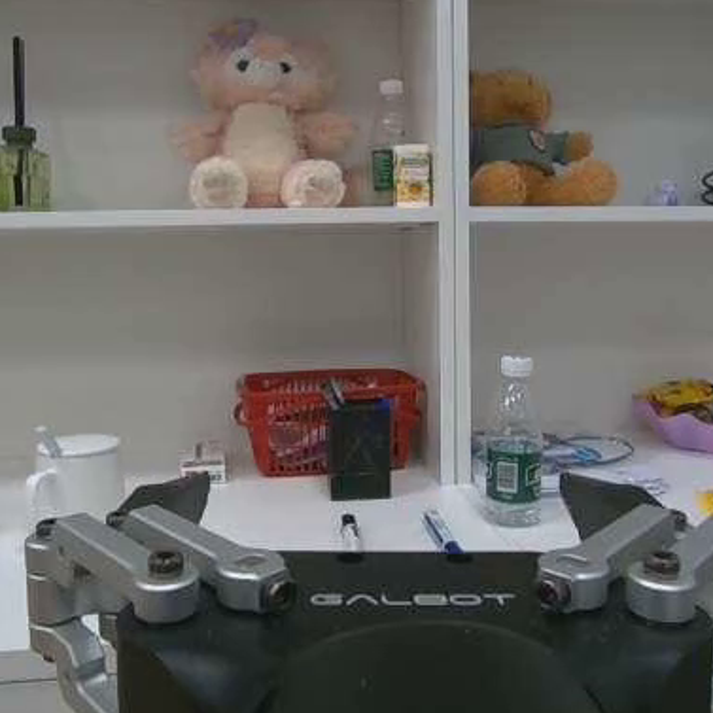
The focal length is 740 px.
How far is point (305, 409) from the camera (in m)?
0.961
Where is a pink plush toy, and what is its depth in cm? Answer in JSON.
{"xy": [260, 150], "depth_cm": 96.6}
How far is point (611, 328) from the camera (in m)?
1.205
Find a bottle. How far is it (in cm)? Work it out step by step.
Pixel: (513, 443)
Edges: (511, 526), (517, 358)
Apparent span = √((517 − 511)² + (526 − 358)²) = 168 px
Actual span ≈ 17.8 cm
Depth = focal length × actual span / apparent span = 740 × 17.8 / 168 = 78.4 cm
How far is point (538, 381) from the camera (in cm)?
119.1
